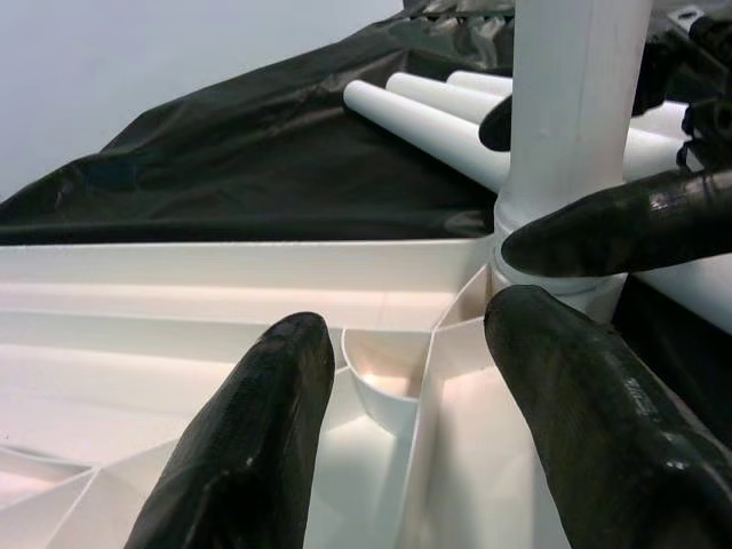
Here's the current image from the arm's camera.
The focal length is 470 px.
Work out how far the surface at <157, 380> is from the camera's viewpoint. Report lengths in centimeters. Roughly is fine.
24 centimeters
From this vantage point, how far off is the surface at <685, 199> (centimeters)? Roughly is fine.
12 centimeters
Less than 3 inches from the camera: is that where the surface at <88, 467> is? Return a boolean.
false
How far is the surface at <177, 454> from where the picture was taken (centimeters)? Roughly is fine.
6 centimeters
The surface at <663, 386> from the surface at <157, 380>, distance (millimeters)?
234 millimeters
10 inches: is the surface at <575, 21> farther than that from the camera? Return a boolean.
false
